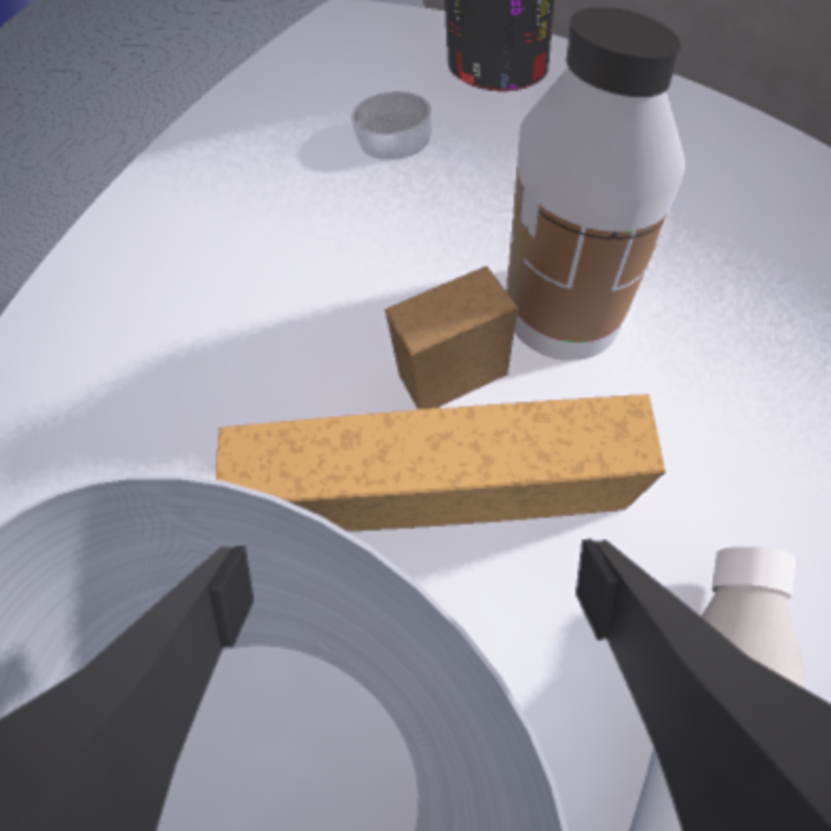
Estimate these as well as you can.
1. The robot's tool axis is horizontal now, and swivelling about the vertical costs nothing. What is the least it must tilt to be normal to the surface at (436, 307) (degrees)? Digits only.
90
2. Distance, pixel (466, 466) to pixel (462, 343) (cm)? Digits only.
5
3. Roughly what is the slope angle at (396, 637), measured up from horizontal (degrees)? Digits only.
69
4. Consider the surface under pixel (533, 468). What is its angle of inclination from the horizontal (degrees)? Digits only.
0
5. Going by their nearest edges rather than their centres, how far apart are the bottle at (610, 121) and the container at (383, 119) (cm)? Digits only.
10
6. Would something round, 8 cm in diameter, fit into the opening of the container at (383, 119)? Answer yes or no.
No.
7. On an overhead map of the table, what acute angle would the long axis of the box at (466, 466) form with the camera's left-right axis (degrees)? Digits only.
3
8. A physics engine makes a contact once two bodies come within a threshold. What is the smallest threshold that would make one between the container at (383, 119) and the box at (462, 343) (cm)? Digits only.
12
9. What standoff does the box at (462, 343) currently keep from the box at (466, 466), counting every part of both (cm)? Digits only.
2
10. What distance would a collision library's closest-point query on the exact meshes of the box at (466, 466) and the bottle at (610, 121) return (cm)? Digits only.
4
